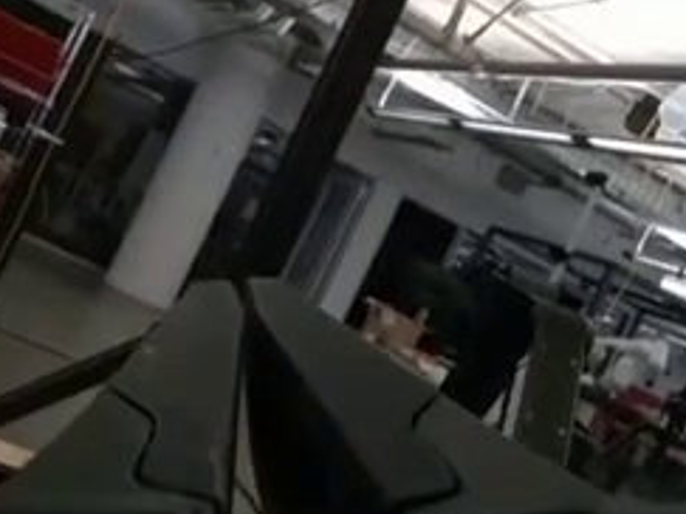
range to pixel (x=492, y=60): 4.86 m
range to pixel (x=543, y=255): 5.26 m
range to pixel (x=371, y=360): 0.09 m
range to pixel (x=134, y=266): 5.07 m
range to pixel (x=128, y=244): 5.06 m
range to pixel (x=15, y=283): 4.64 m
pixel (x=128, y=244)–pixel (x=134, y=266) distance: 0.13 m
